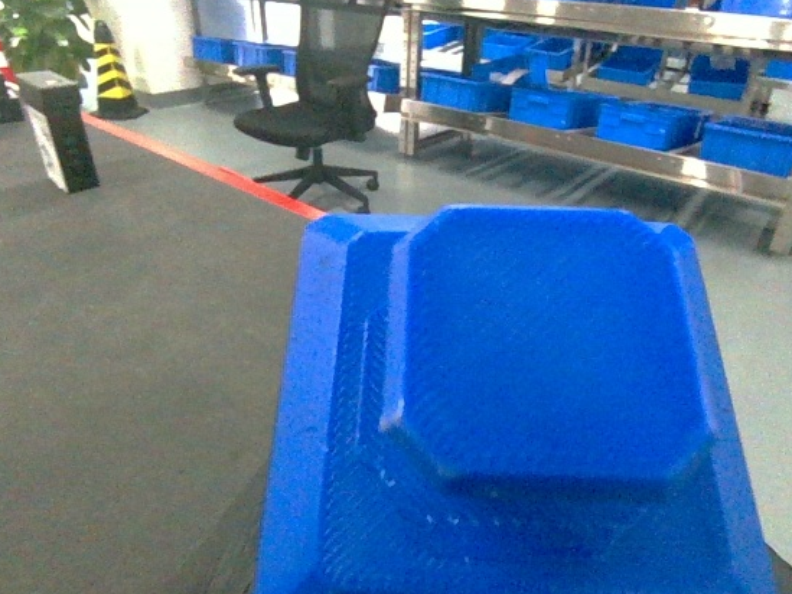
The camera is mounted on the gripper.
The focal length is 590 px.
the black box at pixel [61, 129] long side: 15.3cm.
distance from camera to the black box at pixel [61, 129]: 72.6cm.
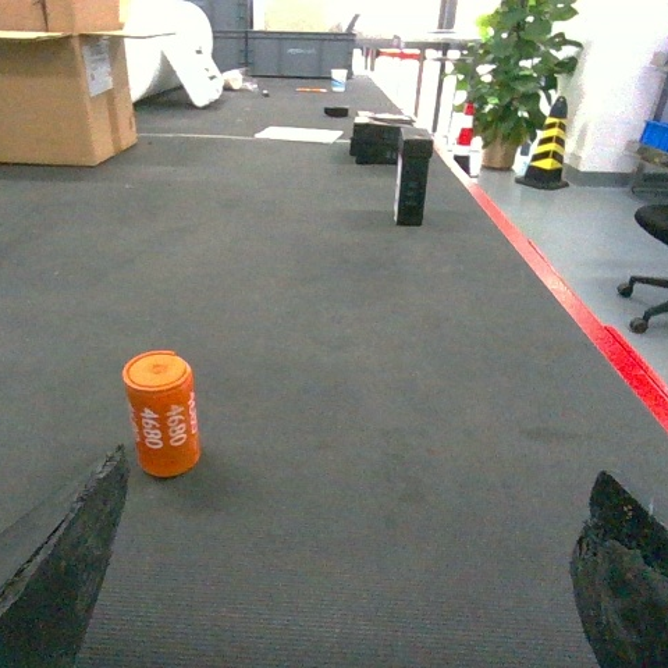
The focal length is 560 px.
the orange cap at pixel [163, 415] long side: 8.9cm.
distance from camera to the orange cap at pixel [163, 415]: 36.7cm.
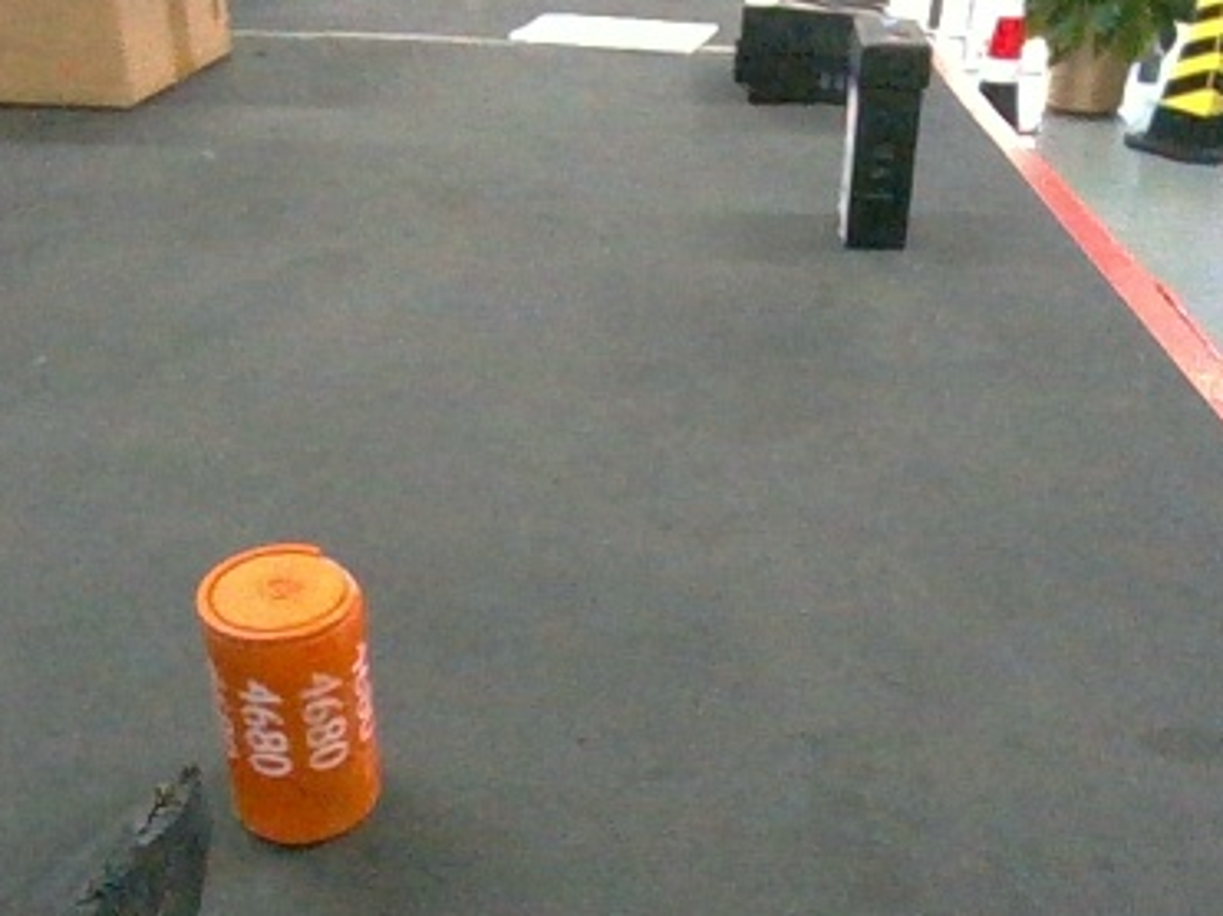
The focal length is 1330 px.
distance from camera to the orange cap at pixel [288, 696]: 36.7cm.
